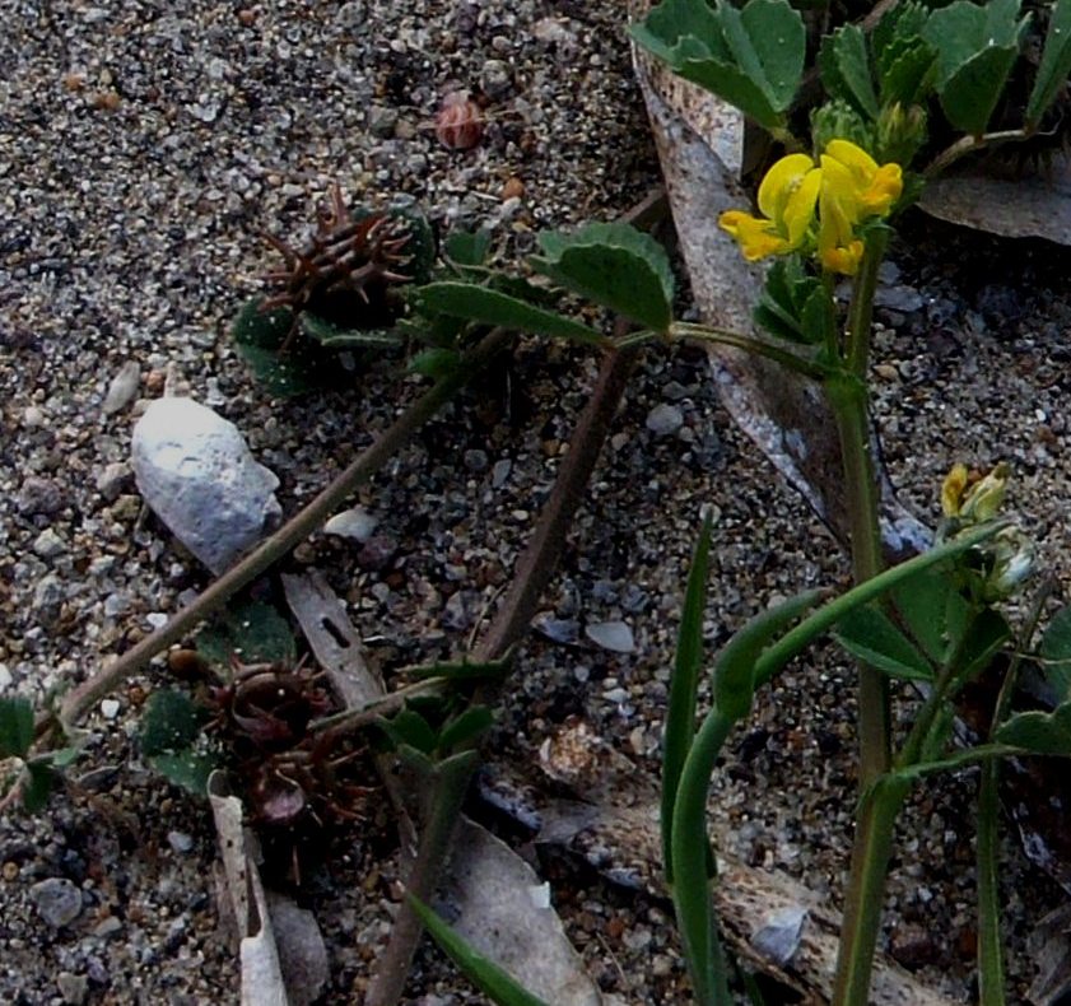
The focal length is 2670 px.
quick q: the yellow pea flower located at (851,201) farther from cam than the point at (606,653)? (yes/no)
no
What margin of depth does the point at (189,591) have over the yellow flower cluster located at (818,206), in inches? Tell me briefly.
1.2 in, approximately.
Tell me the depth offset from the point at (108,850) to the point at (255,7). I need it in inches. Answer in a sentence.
The point at (255,7) is farther by 1.6 in.
